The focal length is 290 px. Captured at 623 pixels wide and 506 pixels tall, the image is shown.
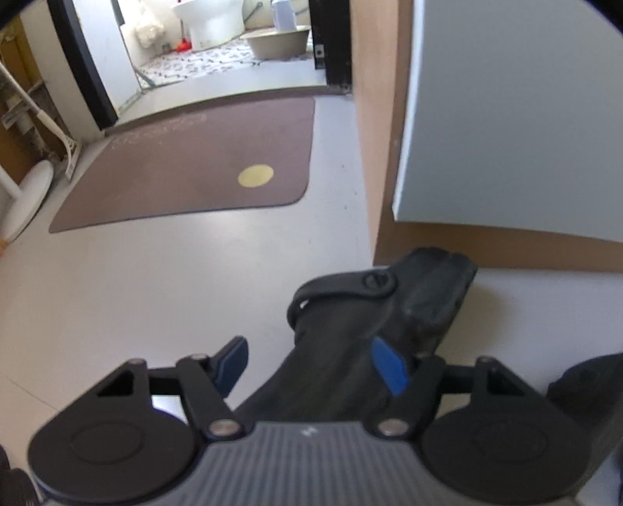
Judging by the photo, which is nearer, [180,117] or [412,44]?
[412,44]

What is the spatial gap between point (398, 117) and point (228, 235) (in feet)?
0.846

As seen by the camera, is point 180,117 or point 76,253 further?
point 180,117

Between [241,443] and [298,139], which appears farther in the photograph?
[298,139]

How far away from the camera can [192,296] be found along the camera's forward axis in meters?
0.319

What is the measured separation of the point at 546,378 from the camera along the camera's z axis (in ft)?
0.739

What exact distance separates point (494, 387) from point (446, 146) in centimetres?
17.5

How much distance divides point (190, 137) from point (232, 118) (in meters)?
0.098

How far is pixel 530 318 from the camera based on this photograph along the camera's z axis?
265 millimetres

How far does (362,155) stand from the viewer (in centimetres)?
41.1

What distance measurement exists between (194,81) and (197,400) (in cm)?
99.2

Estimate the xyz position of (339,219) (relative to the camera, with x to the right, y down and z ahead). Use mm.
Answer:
(37, -71, 362)

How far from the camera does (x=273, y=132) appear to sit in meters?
0.493

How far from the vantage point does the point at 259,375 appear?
0.265 m

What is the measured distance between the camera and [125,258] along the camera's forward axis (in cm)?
36.1

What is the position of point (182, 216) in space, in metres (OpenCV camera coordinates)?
(-0.189, -0.086, 0.393)

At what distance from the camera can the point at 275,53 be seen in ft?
2.735

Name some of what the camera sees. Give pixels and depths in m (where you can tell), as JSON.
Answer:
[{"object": "black strapped clog", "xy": [374, 311]}, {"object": "brown doormat", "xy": [195, 164], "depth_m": 0.462}]
